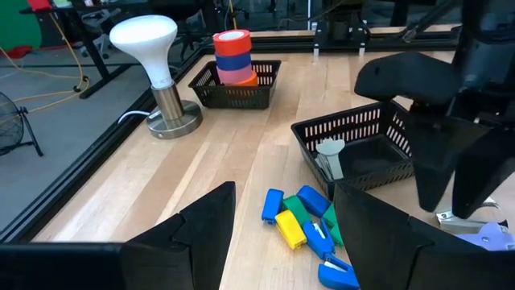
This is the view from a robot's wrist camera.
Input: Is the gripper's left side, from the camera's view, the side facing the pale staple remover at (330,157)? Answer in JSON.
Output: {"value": "no"}
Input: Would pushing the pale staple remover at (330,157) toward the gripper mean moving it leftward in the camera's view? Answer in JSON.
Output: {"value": "yes"}
